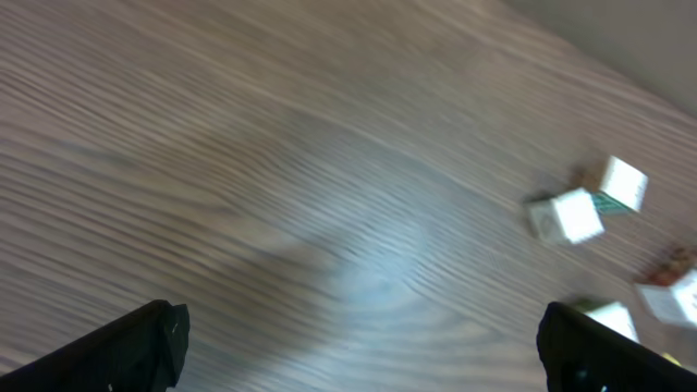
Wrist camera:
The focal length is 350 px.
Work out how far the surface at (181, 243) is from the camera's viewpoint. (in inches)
8.9 in or so.
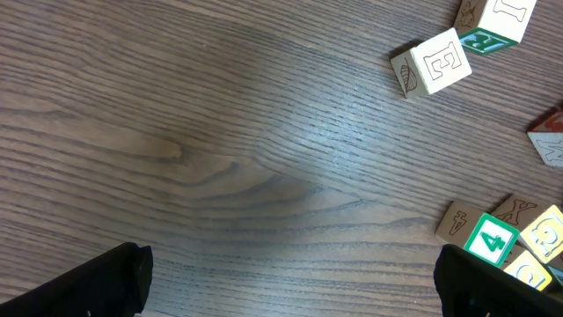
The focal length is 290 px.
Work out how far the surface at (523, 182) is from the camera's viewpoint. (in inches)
8.5 in or so.
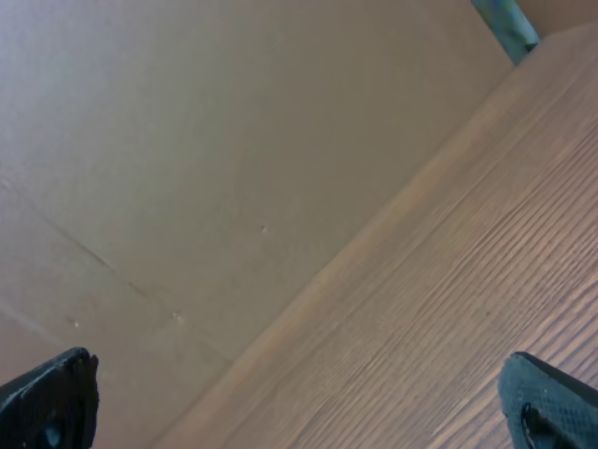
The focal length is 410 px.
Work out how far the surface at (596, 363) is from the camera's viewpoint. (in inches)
9.3 in or so.
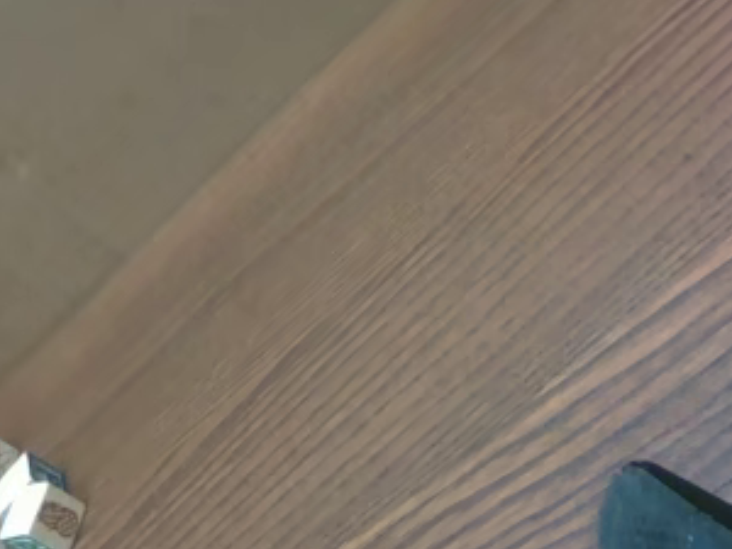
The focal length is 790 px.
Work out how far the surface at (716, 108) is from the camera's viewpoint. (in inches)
12.7 in or so.
